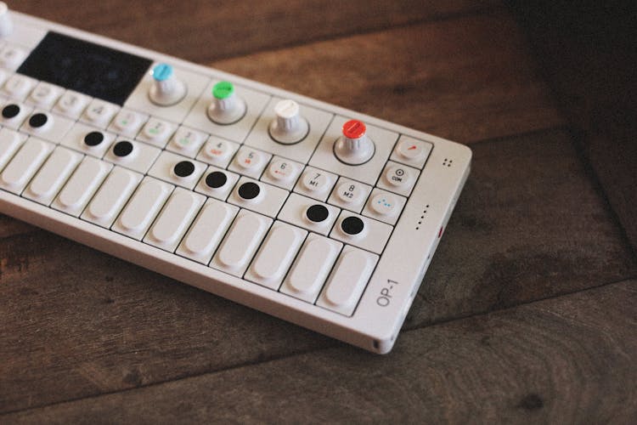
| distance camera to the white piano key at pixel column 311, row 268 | 13.0 in |
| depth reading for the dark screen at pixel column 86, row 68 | 15.0 in |
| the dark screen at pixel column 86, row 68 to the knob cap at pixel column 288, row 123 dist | 3.3 in |
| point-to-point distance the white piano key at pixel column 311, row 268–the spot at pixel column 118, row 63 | 4.5 in |
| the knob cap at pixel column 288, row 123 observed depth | 14.0 in |
